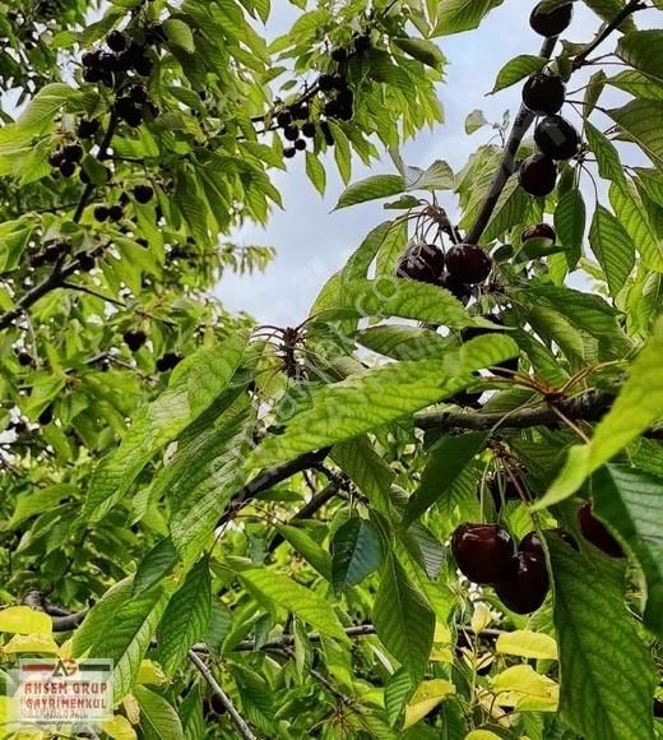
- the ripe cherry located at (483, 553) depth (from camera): 53 centimetres
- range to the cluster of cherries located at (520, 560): 54 centimetres
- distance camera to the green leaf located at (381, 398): 42 centimetres
